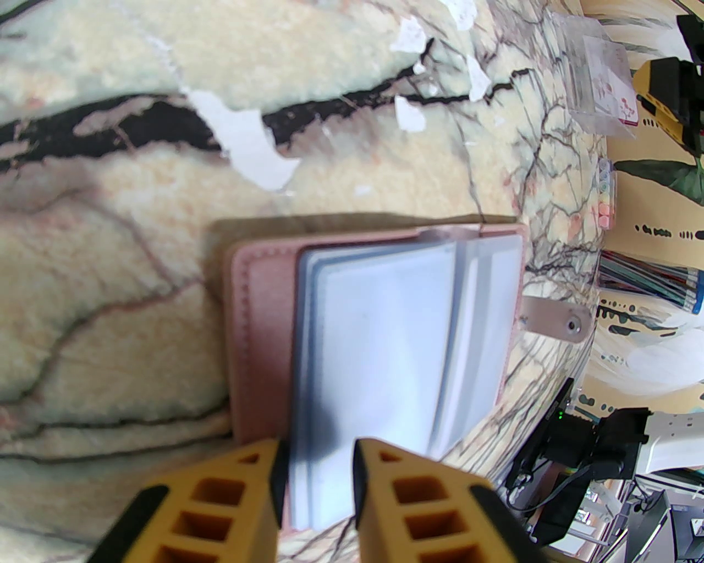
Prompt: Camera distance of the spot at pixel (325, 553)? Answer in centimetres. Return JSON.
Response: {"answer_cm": 12.3}

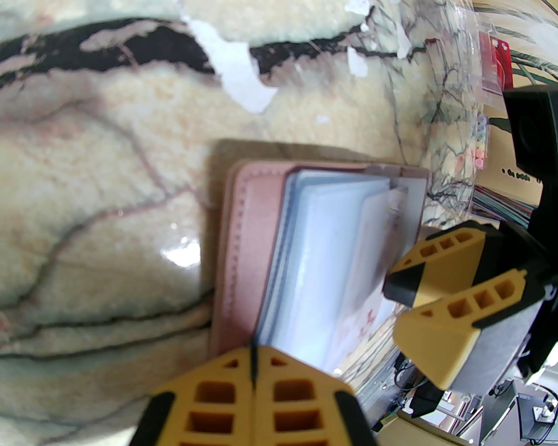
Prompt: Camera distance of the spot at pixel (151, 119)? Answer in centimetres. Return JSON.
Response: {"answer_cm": 5.6}

